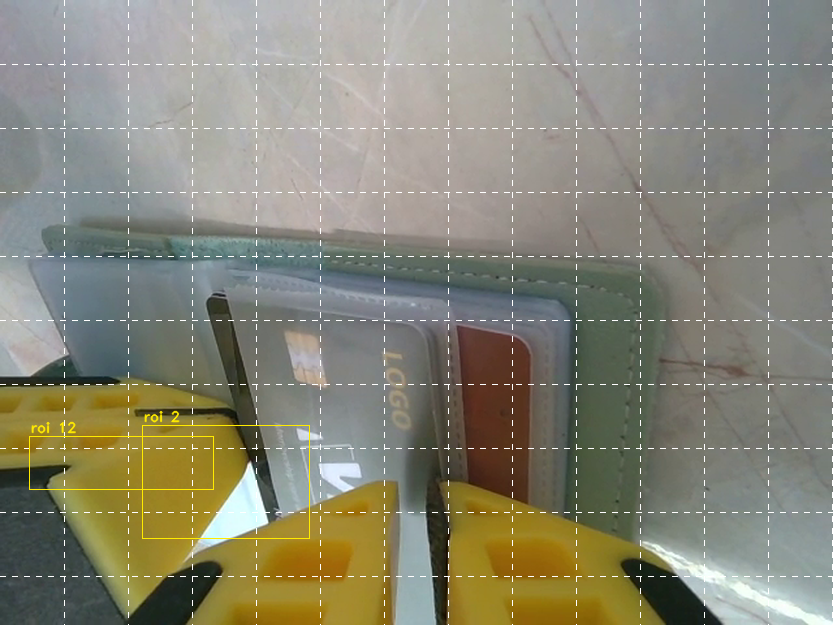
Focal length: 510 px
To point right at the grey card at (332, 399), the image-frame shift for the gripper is up.
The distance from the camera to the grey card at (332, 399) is 96 millimetres.
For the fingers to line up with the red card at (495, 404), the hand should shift 12 millimetres right.
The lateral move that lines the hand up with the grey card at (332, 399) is 16 millimetres left.
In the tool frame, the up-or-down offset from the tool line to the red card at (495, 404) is 24 millimetres up.
